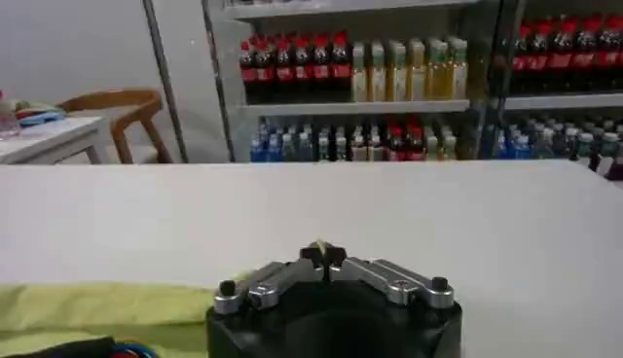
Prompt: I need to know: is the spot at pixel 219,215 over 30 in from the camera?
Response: No.

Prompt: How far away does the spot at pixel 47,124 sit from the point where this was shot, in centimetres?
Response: 100.9

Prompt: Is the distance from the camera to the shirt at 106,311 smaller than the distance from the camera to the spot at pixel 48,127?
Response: Yes.

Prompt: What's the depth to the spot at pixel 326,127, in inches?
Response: 57.2

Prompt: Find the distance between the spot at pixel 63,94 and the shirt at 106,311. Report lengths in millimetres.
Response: 2374

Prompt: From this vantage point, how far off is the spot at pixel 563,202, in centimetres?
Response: 42.2

